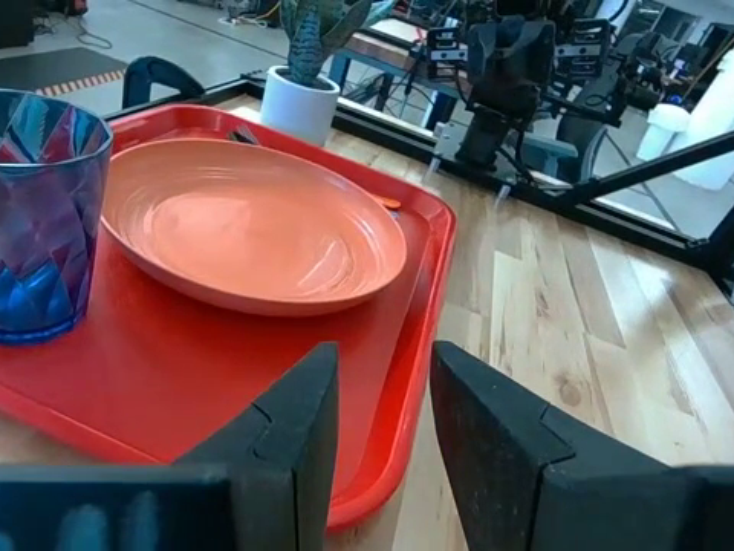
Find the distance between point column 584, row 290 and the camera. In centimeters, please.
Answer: 54.8 cm
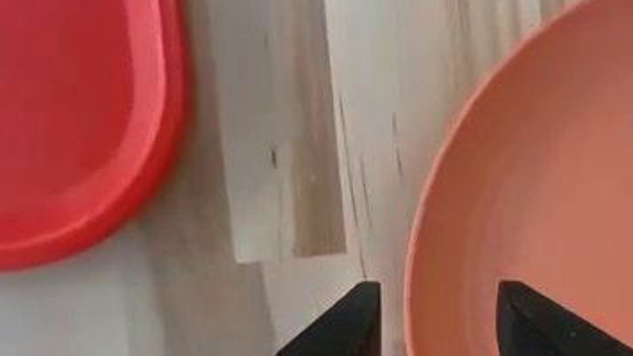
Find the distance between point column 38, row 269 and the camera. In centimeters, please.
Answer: 23.2 cm
